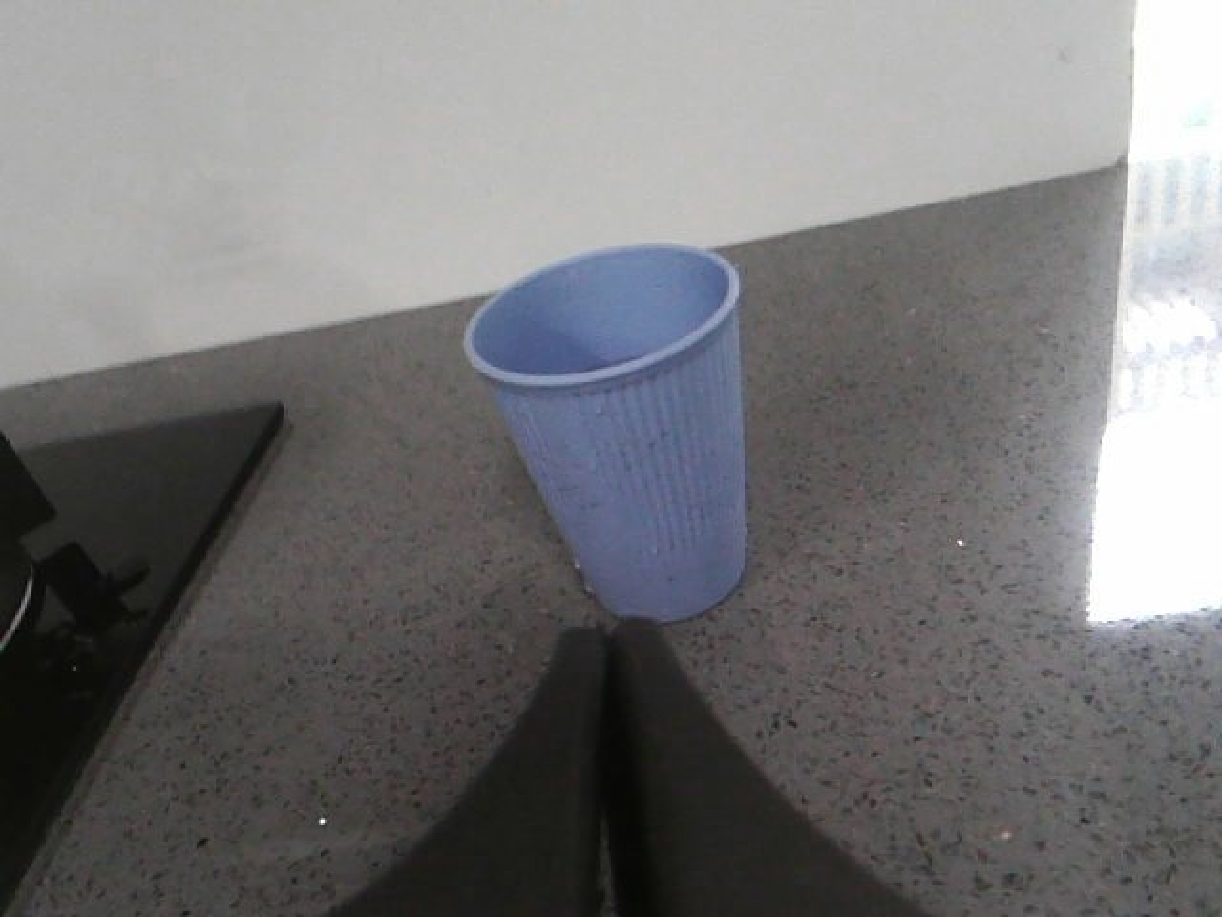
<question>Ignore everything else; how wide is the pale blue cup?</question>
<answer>69 mm</answer>
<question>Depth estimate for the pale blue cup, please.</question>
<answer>251 mm</answer>
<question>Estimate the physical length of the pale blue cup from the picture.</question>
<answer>118 mm</answer>
